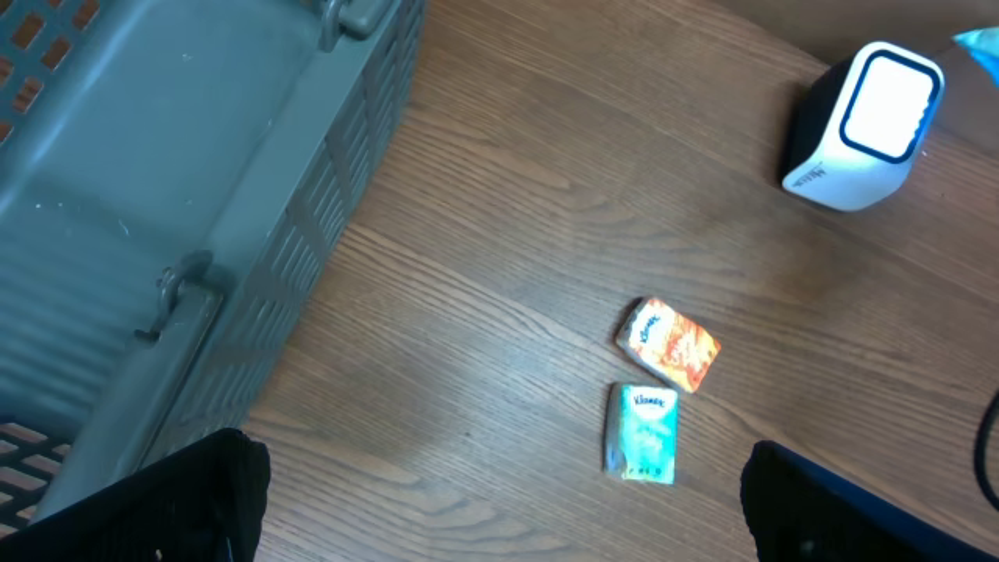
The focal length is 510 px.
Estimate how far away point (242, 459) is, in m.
0.092
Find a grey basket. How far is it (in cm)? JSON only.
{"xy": [199, 111], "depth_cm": 39.3}
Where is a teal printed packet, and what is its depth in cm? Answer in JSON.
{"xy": [643, 406], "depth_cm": 41.2}
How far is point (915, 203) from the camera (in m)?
0.519
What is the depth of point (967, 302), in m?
0.510
